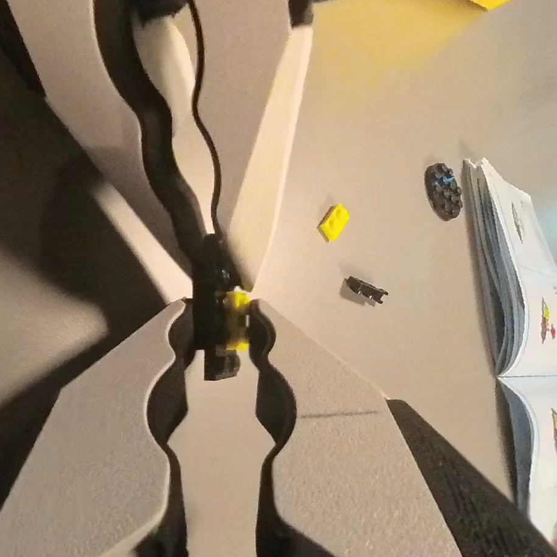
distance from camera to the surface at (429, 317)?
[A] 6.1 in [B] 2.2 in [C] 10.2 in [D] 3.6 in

[C]

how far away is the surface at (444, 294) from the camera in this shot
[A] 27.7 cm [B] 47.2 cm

[A]

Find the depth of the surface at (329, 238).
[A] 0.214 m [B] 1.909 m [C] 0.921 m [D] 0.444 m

[A]

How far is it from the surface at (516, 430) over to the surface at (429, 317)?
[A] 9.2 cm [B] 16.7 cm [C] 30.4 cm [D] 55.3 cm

[A]

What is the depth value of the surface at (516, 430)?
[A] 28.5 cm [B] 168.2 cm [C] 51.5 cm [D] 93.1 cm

[A]

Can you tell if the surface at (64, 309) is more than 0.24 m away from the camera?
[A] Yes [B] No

[B]

